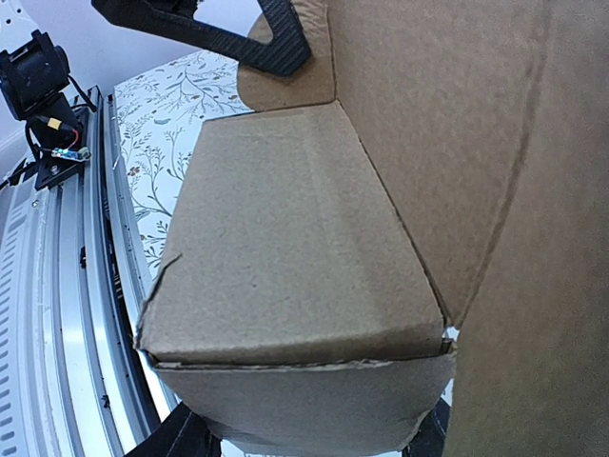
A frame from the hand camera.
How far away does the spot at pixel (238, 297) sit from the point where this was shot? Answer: about 0.061 metres
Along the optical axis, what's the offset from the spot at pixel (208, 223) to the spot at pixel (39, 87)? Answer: about 0.182 metres
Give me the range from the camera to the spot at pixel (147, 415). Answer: about 0.151 metres
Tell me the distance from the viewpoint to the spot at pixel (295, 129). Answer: about 0.109 metres
